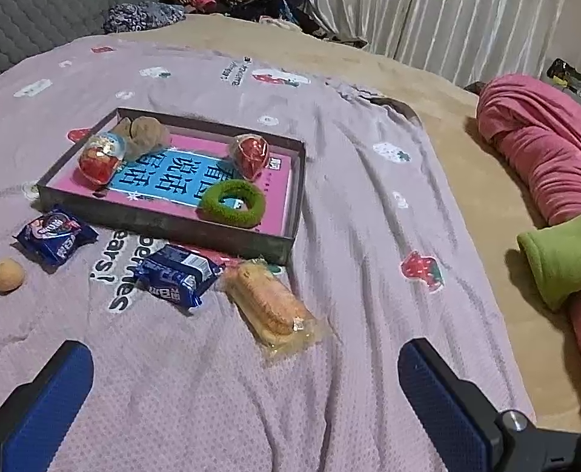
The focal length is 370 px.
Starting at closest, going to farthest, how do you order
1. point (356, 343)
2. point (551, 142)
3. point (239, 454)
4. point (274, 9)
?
point (239, 454) → point (356, 343) → point (551, 142) → point (274, 9)

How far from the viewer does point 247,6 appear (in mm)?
1677

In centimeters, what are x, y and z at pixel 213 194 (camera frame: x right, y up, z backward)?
(-8.8, 4.8, -42.2)

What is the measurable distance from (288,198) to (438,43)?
2.597 meters

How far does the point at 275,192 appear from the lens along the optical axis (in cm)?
48.0

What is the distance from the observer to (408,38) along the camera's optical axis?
7.727ft

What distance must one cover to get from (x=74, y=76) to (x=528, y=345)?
921 millimetres

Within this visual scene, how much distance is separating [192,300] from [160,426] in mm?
111

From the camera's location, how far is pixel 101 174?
0.402 metres

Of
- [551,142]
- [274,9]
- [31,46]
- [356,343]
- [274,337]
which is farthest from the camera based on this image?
[274,9]

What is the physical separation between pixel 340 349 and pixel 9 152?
502 mm

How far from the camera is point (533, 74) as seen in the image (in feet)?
7.871

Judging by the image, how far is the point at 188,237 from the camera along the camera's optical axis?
378mm

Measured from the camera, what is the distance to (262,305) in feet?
0.997

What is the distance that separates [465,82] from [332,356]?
2.919 metres

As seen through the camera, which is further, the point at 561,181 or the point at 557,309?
the point at 561,181

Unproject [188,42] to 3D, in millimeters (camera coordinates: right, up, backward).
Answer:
(-314, 629, -1054)

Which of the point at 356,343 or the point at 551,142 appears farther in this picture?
the point at 551,142

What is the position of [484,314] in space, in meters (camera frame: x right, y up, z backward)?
(0.234, -0.091, -0.394)

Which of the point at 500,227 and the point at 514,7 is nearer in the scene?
the point at 500,227

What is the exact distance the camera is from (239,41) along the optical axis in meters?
1.160

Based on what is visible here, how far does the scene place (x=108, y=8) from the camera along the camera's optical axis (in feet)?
3.548

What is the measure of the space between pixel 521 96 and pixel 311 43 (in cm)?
89.9
